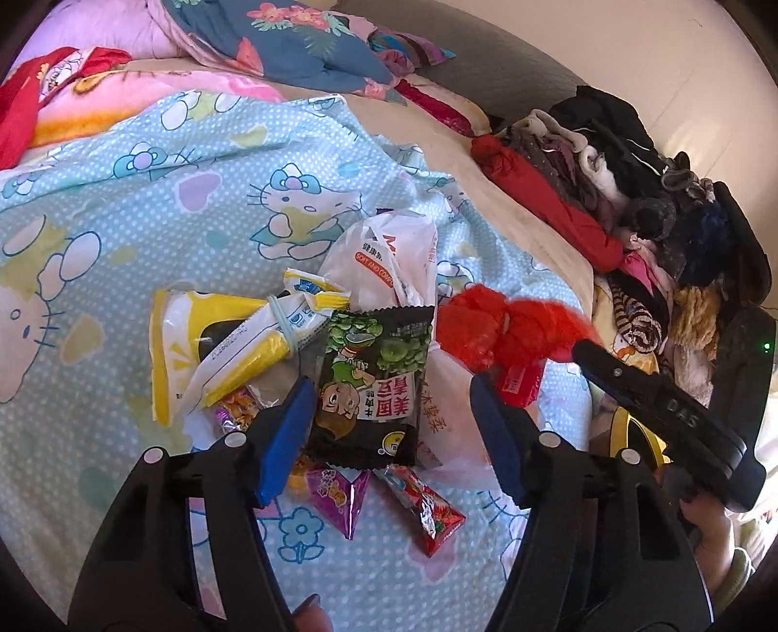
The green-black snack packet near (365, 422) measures 4.4 centimeters across.
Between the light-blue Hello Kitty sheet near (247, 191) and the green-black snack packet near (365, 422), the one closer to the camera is the green-black snack packet.
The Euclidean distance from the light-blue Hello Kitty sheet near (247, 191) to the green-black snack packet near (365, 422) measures 19.9 centimeters.
